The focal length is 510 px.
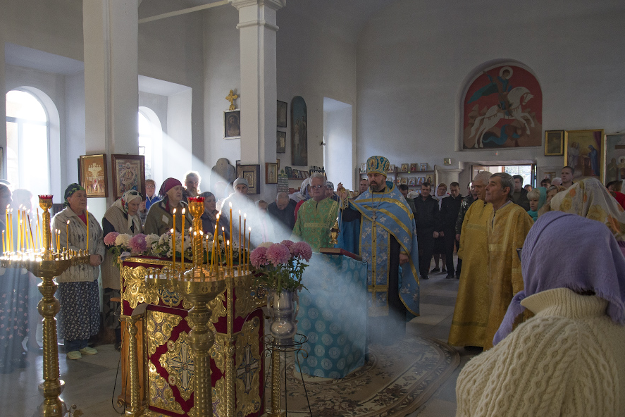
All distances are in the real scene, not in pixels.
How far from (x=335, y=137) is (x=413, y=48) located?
3633 mm

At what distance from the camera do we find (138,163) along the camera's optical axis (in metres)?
6.39

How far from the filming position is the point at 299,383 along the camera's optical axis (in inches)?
174

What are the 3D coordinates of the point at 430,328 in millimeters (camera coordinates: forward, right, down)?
(6258, 1458, 1480)

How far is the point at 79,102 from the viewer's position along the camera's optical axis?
11064mm

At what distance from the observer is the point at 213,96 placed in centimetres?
1272

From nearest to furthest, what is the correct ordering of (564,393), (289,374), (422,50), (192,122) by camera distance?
(564,393) < (289,374) < (192,122) < (422,50)

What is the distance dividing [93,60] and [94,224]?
2.27m

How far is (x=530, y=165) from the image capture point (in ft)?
47.8

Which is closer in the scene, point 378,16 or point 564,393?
point 564,393

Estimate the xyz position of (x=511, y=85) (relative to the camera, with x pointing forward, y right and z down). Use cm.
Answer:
(1465, 567, -351)

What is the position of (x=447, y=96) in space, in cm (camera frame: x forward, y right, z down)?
(1513, 399, -331)

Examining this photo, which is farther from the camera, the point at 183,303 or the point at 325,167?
the point at 325,167

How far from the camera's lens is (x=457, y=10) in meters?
14.9

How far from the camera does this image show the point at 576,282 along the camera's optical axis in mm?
1482

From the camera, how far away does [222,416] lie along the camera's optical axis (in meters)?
3.11

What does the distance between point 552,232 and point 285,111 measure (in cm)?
1171

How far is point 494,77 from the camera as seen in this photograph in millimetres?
14783

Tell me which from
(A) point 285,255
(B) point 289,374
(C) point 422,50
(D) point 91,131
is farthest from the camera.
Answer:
(C) point 422,50

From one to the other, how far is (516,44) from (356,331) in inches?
487

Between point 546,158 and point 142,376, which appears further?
point 546,158

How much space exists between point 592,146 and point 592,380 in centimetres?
1369

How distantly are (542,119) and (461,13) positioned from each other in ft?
12.6
